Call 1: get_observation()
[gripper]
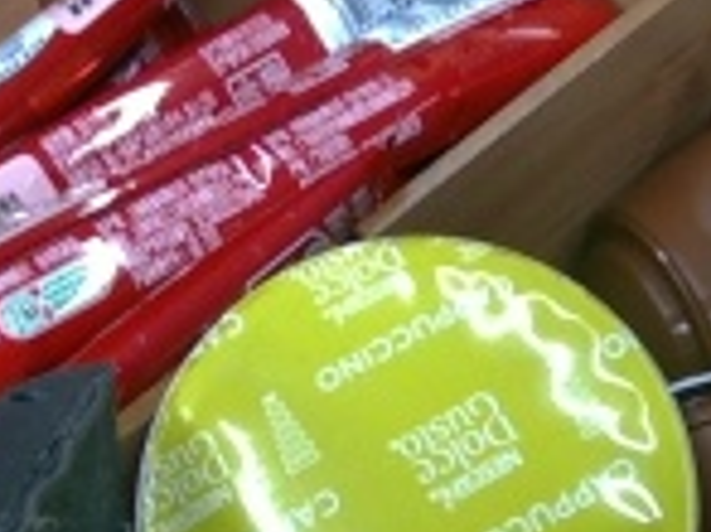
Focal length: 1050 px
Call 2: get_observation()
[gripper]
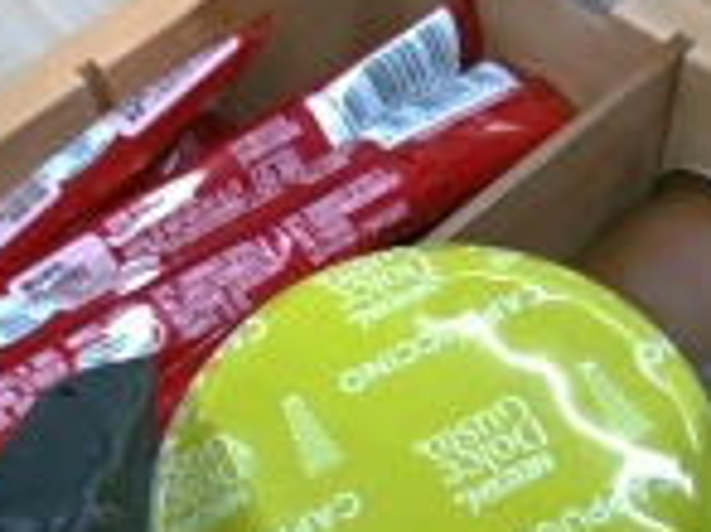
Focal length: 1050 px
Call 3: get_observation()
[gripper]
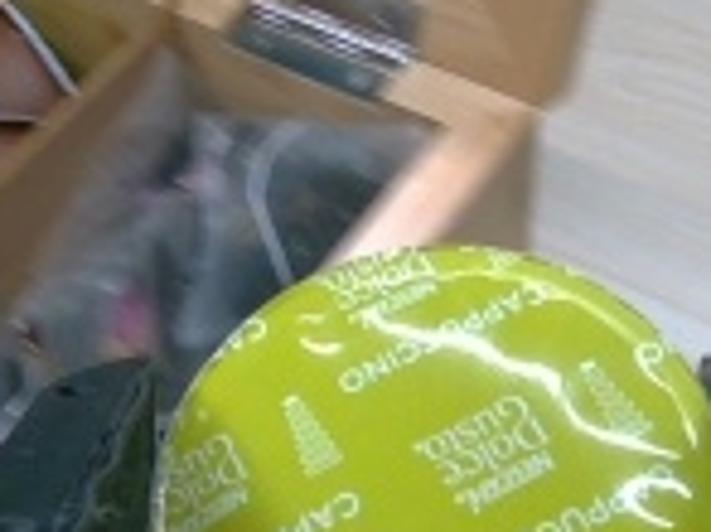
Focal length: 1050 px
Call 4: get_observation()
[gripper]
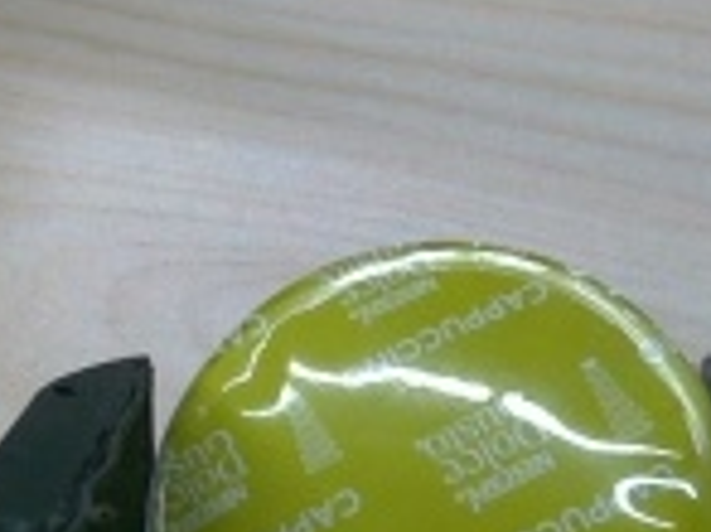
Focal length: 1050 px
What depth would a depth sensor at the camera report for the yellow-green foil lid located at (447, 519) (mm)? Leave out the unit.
77

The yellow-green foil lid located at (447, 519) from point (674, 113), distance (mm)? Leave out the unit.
97

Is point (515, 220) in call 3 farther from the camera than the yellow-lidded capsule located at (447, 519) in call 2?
Yes.

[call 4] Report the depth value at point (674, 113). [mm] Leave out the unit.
156

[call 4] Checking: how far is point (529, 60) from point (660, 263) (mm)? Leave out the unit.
40

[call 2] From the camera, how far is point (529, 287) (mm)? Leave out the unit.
96

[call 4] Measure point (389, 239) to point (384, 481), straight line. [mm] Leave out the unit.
75

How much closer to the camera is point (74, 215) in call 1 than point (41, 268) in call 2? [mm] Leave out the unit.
40

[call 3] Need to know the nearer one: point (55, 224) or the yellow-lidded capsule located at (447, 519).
yellow-lidded capsule located at (447, 519)

